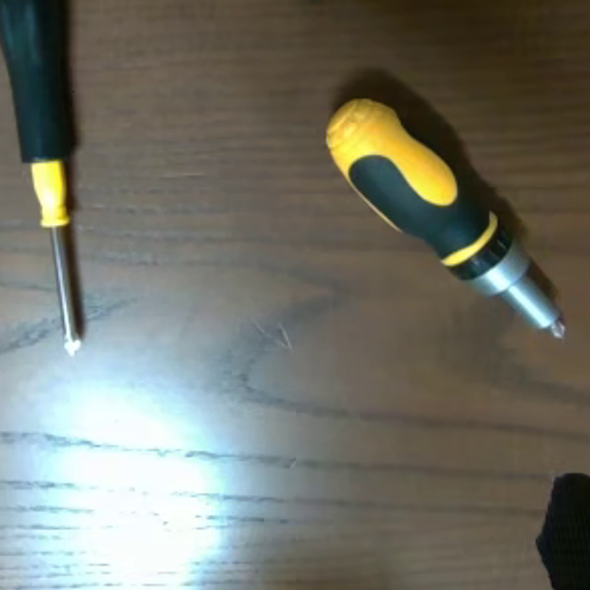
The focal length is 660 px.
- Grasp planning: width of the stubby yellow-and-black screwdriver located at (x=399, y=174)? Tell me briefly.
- 0.9 inches
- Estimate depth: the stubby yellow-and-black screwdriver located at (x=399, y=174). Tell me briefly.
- Roughly 8.5 inches.
